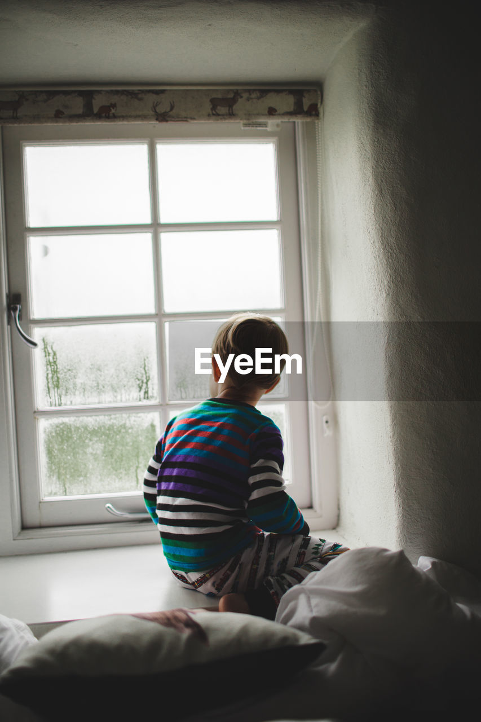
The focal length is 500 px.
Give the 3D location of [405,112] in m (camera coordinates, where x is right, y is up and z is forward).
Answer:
(0.41, 0.62, 1.26)

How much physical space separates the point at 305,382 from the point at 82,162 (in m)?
1.01

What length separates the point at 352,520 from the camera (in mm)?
1527

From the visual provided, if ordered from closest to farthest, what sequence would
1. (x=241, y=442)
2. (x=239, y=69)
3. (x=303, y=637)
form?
(x=303, y=637) → (x=241, y=442) → (x=239, y=69)

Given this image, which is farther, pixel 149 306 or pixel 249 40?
pixel 149 306

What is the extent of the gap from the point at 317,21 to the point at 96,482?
4.78 feet

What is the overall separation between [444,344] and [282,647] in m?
0.78

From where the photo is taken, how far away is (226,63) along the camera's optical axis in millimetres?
1438

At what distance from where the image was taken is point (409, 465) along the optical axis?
1.25 meters

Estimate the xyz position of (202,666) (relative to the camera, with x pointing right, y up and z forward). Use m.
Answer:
(-0.06, -0.46, 0.77)

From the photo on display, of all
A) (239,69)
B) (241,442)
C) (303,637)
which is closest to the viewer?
(303,637)

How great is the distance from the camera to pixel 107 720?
0.72 metres

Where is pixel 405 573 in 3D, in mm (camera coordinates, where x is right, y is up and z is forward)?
(310, -399, 944)

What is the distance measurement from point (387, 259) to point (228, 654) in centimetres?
95

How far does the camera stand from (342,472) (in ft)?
5.22

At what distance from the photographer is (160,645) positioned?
79cm

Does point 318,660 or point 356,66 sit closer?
point 318,660

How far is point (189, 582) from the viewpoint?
4.03 feet

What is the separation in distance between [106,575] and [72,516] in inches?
11.5

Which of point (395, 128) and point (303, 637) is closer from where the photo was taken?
point (303, 637)

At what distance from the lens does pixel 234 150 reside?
167 centimetres

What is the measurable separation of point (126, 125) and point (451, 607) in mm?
1570

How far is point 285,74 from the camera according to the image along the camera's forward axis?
1.52 meters
